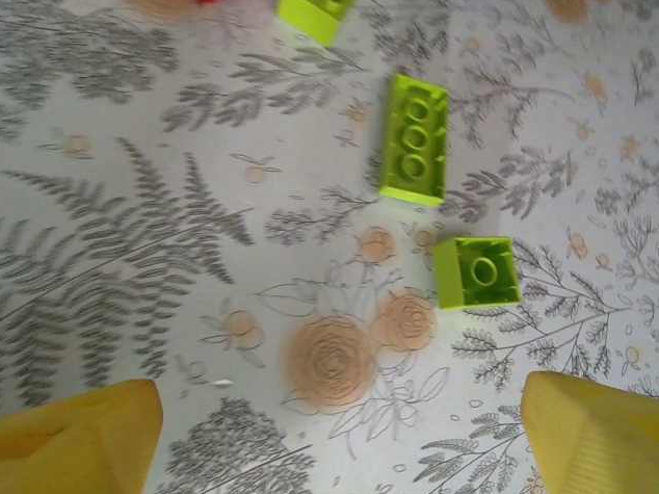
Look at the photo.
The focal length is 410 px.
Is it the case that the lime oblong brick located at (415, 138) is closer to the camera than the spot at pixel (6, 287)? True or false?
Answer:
false
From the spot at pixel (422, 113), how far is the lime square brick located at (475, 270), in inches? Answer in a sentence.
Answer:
As the crow flies, the spot at pixel (422, 113) to the lime square brick located at (475, 270) is 3.3 inches.
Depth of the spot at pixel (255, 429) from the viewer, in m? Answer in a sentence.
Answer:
The camera sees the spot at pixel (255, 429) at a depth of 0.162 metres.
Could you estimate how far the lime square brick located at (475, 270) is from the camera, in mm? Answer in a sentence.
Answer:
Along the camera's viewing axis, the lime square brick located at (475, 270) is 190 millimetres out.
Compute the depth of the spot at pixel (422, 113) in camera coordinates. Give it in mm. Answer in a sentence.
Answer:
In camera coordinates, the spot at pixel (422, 113) has a depth of 208 millimetres.
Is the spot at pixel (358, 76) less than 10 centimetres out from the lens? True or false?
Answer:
false
